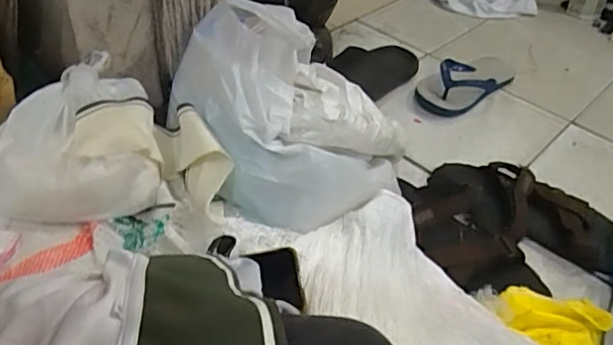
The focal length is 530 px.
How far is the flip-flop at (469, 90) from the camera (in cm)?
98.4
